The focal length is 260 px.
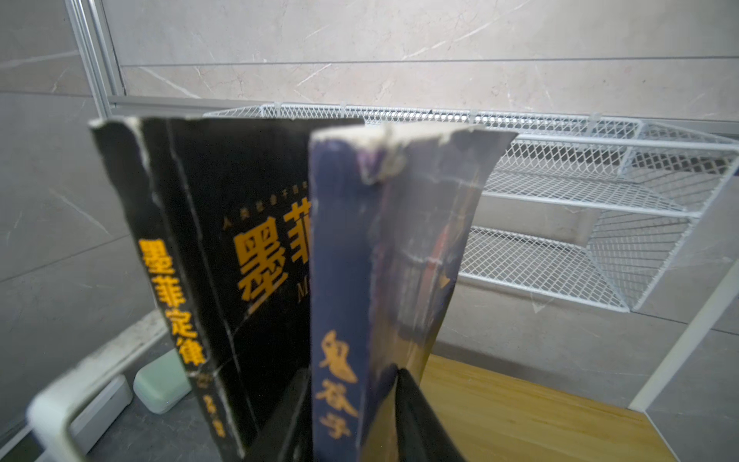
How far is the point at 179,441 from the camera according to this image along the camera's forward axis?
0.376 meters

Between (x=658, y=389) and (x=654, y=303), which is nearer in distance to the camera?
(x=658, y=389)

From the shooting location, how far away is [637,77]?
0.253 m

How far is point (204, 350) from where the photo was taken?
7.6cm

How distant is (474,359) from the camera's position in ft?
1.377

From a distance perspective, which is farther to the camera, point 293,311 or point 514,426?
point 514,426

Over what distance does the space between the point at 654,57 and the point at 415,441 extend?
0.381 meters

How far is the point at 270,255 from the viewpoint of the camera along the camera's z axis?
0.101 m

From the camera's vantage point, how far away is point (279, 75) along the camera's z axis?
1.235ft

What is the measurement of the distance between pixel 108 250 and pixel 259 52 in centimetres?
48.5

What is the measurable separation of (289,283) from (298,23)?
0.363m

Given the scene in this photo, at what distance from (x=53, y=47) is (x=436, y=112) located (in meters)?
0.615

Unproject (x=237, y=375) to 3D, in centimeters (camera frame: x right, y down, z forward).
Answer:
(-3.9, 4.6, 8.8)

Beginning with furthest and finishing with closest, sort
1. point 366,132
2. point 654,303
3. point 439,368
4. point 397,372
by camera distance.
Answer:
point 654,303 → point 439,368 → point 397,372 → point 366,132

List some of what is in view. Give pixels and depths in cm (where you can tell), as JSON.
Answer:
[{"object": "wire basket", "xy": [560, 200]}, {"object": "black paperback", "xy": [223, 223], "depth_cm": 7.9}, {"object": "worn navy paperback", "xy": [343, 260]}]

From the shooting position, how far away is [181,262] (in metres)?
0.067

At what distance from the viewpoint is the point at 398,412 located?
0.083 meters

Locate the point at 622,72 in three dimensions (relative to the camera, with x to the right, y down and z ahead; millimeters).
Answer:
(266, -147, 256)
